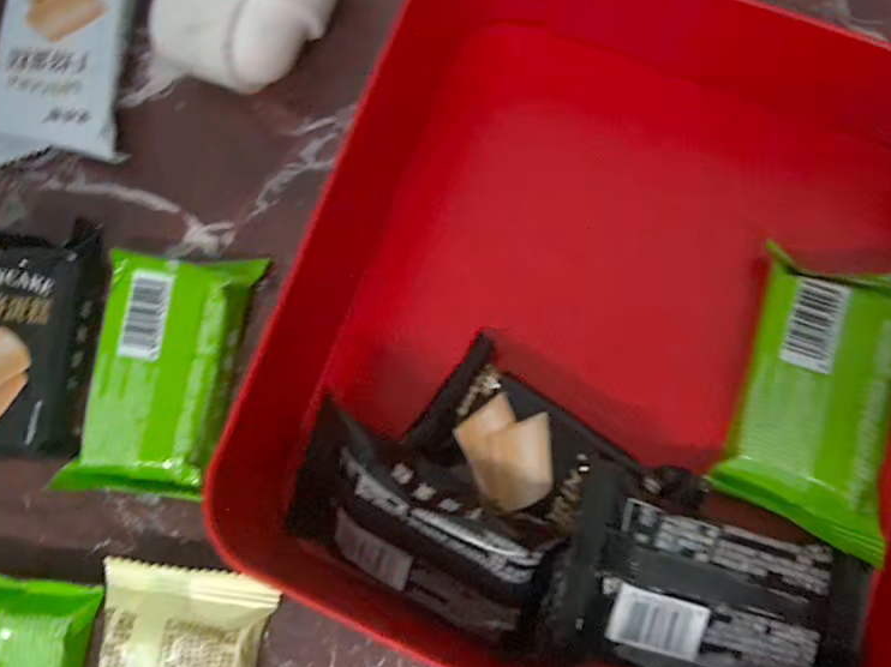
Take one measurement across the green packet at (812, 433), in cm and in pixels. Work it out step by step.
Physical size ≈ 7.1 cm
Opposite edges: (794, 523), (845, 275)
Apparent size = √((845 − 794)² + (523 − 275)²) = 253 px
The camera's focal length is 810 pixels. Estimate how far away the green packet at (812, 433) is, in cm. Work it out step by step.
Depth = focal length × physical size ÷ apparent size = 810 × 7.1 ÷ 253 = 22.7 cm
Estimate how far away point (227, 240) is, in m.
0.285
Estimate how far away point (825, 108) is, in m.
0.261
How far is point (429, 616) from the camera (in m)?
0.238
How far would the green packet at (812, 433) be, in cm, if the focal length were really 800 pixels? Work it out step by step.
Depth = focal length × physical size ÷ apparent size = 800 × 7.1 ÷ 253 = 22.5 cm
